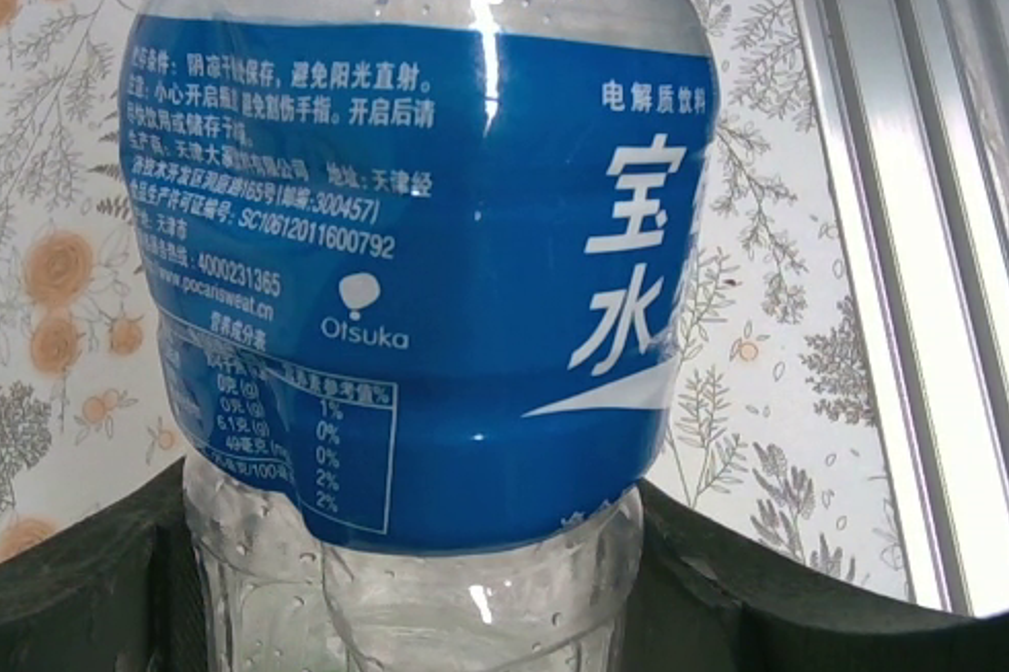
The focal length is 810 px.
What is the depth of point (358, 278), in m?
0.07
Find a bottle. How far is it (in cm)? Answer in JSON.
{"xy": [420, 101], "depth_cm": 6.0}
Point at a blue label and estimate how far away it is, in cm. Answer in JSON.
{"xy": [416, 235], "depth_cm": 6.3}
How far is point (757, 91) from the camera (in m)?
0.36
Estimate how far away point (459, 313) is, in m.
0.06
